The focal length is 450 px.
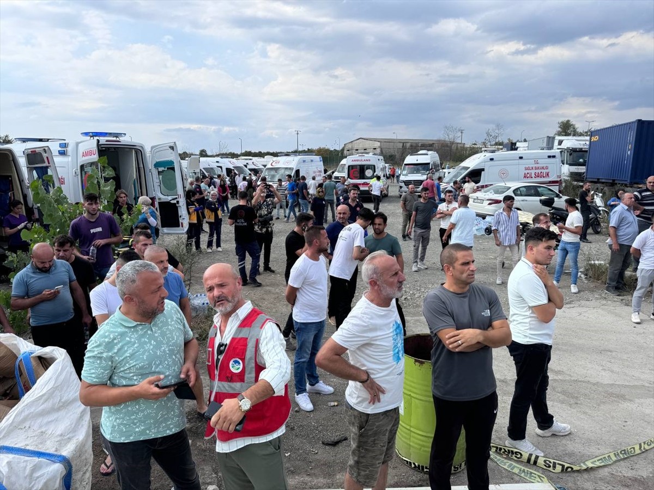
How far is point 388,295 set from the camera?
2730 millimetres

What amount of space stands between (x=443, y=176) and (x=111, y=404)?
27.1 meters

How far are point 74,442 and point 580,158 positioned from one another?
90.8ft

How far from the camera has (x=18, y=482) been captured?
237cm

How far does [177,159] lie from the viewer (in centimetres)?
1073

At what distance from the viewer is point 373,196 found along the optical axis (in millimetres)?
18922

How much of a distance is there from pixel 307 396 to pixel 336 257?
179cm

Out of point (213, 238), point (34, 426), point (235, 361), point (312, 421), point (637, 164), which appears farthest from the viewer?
point (637, 164)

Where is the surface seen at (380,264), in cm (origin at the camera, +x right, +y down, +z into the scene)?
(32, 12, 271)

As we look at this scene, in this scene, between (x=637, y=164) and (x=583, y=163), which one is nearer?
(x=637, y=164)

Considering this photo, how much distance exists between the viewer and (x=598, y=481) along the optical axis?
3.50 metres

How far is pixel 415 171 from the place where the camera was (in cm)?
2577

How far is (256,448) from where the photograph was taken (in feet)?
7.39

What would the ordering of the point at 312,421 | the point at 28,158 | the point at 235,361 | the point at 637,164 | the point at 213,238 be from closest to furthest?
1. the point at 235,361
2. the point at 312,421
3. the point at 28,158
4. the point at 213,238
5. the point at 637,164

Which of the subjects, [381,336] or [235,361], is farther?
[381,336]

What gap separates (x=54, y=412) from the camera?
286 cm

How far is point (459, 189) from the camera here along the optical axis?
62.8 feet

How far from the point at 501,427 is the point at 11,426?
3.87m

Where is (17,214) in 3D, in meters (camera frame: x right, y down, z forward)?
(-5.75, -0.56, 8.37)

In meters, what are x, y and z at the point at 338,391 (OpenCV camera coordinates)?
(0.13, 1.60, 4.90)

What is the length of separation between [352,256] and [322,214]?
9382 millimetres

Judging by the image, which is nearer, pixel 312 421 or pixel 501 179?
pixel 312 421

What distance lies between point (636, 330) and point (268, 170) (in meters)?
19.3
